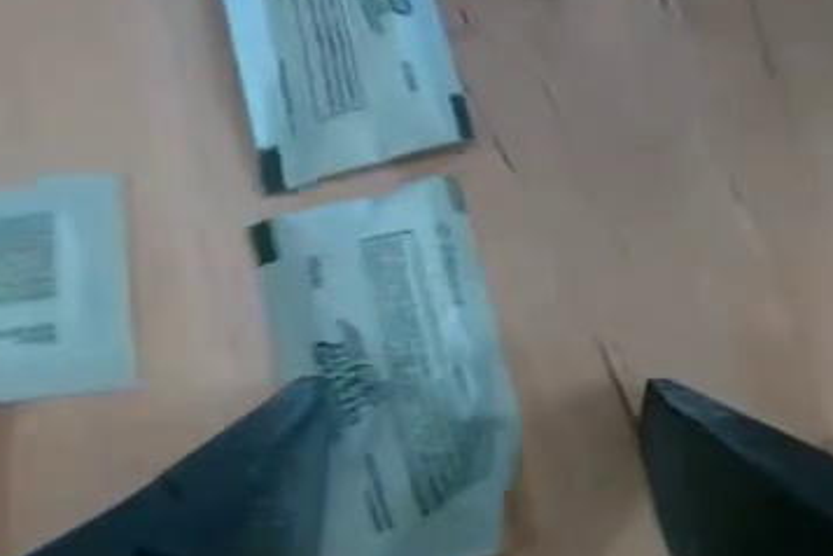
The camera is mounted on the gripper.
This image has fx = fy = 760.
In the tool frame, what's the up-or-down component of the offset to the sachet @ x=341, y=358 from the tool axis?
4 millimeters up
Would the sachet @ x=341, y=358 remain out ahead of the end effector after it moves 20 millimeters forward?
no
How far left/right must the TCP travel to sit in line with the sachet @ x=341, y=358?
22 millimeters left
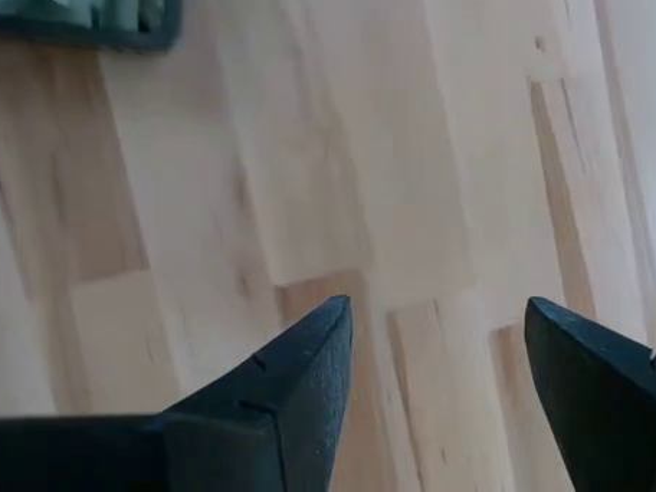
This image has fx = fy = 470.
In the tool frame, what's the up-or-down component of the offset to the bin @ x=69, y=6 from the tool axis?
71 millimeters up
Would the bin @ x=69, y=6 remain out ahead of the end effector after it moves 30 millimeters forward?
yes
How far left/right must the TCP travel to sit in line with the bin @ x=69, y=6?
111 millimeters left
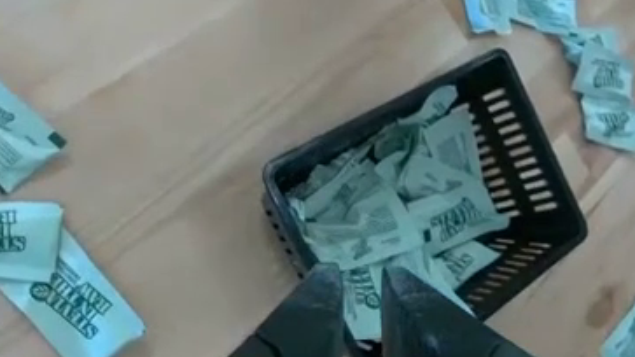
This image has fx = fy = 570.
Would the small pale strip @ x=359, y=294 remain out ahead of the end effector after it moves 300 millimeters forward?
no
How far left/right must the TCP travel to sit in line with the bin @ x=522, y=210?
106 millimeters right
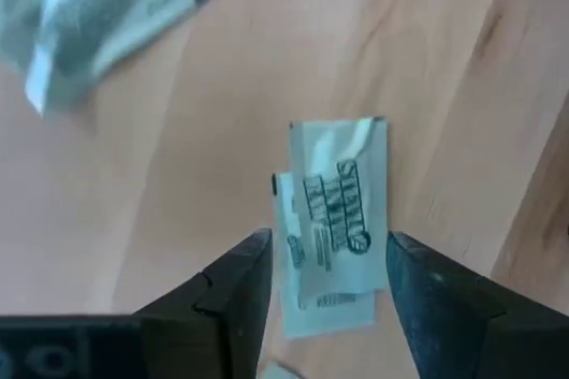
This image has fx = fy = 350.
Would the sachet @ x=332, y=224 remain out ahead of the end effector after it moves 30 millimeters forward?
no
